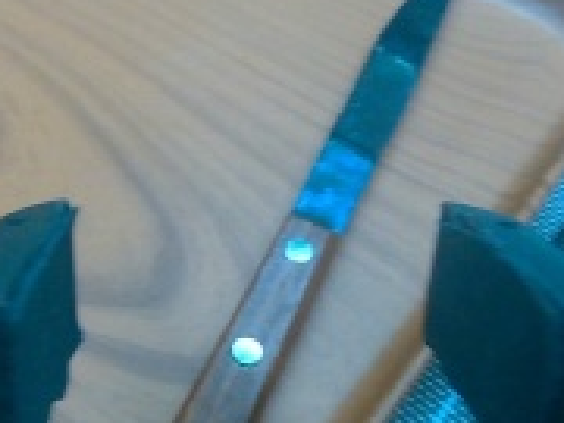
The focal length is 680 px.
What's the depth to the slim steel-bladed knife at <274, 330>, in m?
Estimated at 0.142 m.

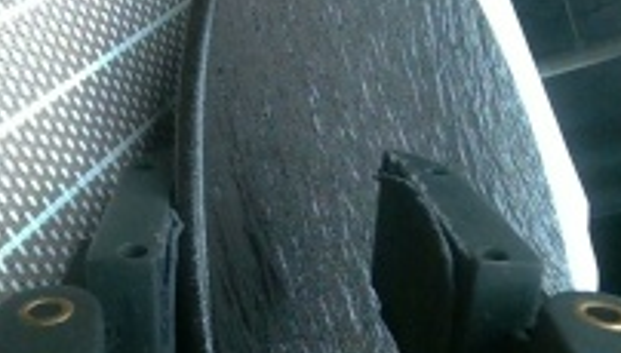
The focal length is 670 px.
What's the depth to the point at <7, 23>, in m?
Estimated at 0.090 m.

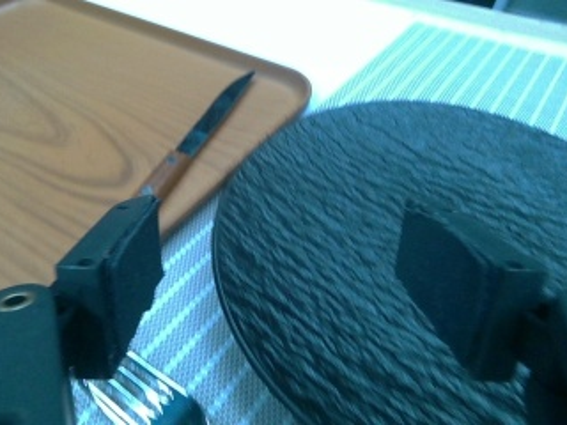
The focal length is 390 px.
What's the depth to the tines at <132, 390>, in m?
Estimated at 0.151 m.

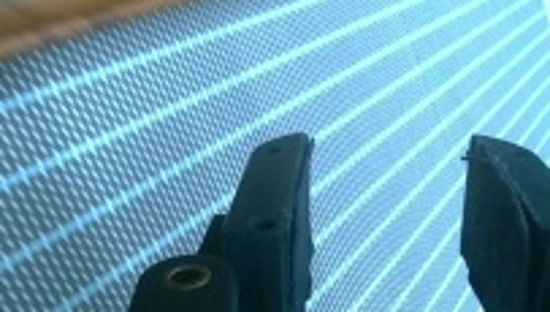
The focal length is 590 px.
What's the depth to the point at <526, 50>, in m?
Estimated at 0.325 m.

